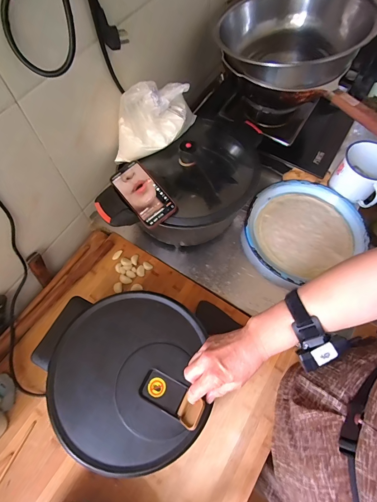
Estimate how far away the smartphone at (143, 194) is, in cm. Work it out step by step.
Opposite edges: (123, 170), (163, 221)
Actual size parallel to the image plane ≈ 14.0 cm
Apparent size = √((163 - 123)² + (221 - 170)²) = 65 px
Focal length ≈ 280 px
Distance = focal length · actual size / apparent size = 280 · 14.0 / 65 = 60.3 cm
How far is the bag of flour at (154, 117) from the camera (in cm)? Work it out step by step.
Opposite edges: (145, 81), (145, 157)
Actual size parallel to the image plane ≈ 16.3 cm
Apparent size = 157 - 81 = 76 px
Distance = focal length · actual size / apparent size = 280 · 16.3 / 76 = 60.1 cm
